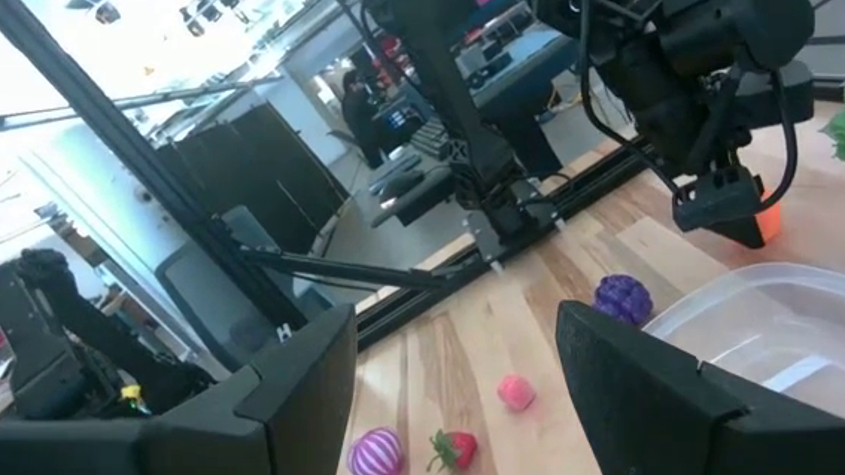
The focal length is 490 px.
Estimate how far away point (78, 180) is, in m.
3.59
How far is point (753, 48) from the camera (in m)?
0.30
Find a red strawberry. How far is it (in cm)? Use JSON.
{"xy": [455, 444], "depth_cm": 43.3}
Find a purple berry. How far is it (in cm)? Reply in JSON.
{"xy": [623, 298], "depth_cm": 43.0}
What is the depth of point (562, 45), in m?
1.02
